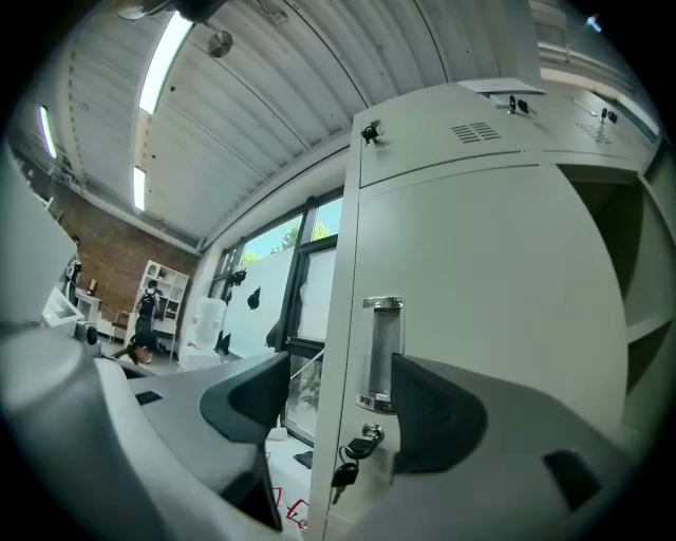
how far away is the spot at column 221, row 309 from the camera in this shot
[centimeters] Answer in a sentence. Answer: The spot at column 221, row 309 appears at a camera distance of 122.6 cm.
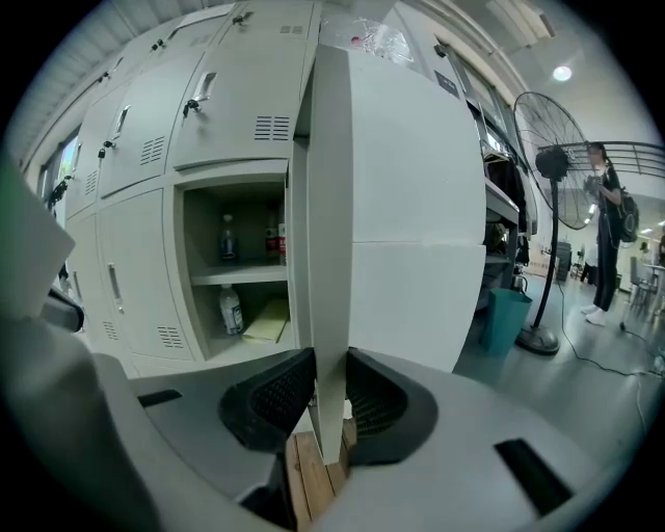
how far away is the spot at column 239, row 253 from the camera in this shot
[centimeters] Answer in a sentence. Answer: The spot at column 239, row 253 appears at a camera distance of 61.3 cm.
